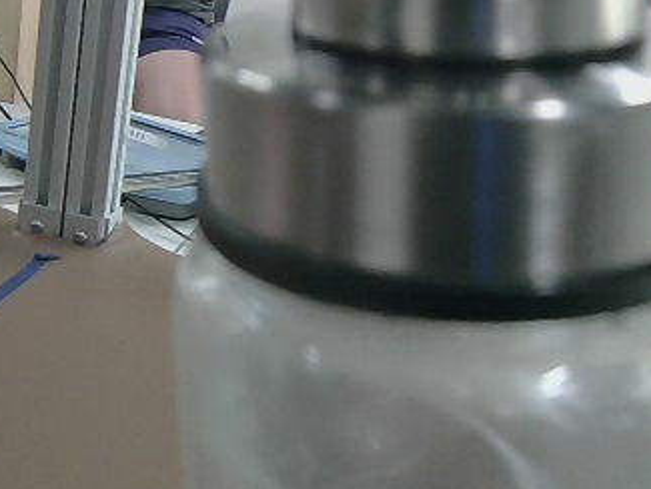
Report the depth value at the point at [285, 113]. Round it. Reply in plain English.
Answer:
Measured from the camera, the point at [285, 113] is 30cm away.
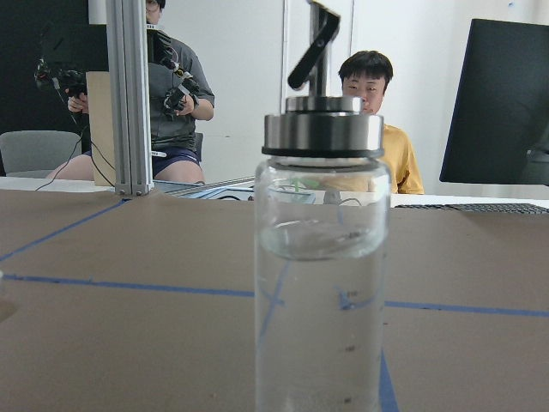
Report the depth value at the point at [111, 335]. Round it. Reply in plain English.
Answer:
Measured from the camera, the point at [111, 335] is 30cm away.
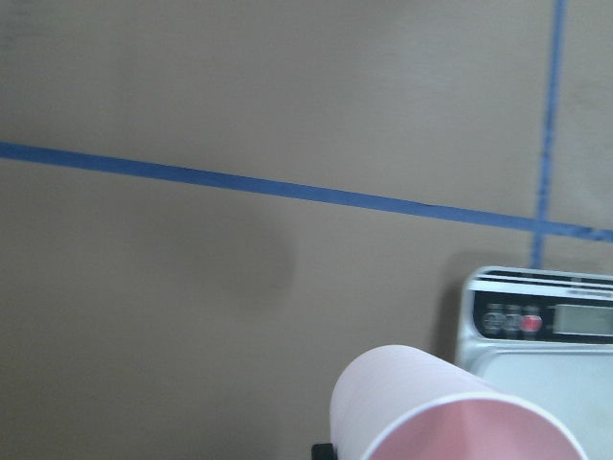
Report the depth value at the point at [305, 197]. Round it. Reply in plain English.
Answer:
Measured from the camera, the point at [305, 197] is 32cm away.
